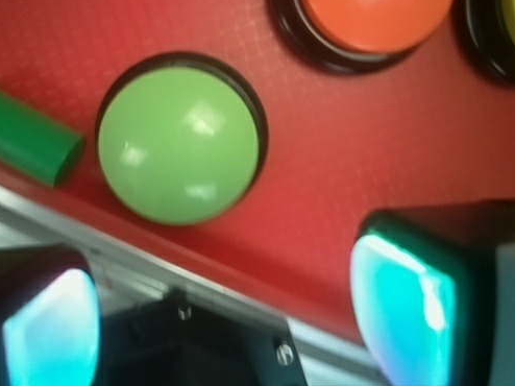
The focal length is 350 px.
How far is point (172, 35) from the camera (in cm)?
17.4
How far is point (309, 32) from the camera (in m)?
0.16
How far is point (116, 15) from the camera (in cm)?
17.1
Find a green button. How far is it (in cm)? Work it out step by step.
Location: (178, 139)
Opposite edges: (135, 80), (222, 211)
Apparent span = sqrt((222 - 135)^2 + (211 - 80)^2) = 157 px
Real span ≈ 6.9 cm
Depth = focal length * real span / apparent span = 350 * 6.9 / 157 = 15.4 cm
